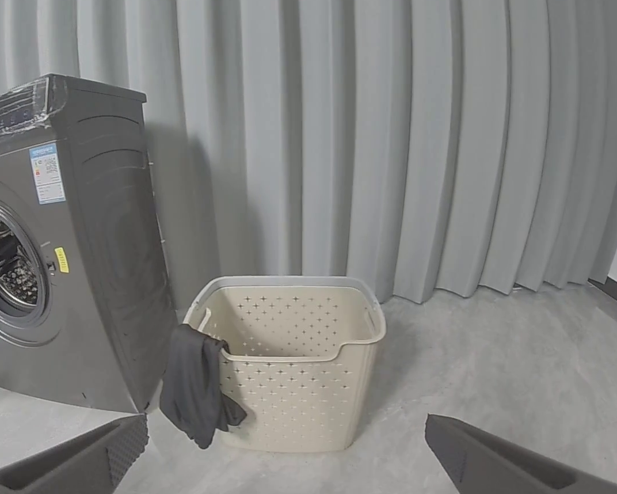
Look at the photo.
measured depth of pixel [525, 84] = 0.98 m
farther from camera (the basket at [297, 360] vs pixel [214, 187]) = pixel [214, 187]
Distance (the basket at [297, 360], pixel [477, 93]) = 1.14 m
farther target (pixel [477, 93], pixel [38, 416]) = pixel [477, 93]
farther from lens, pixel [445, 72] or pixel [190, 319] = pixel [445, 72]
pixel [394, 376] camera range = 0.86 m
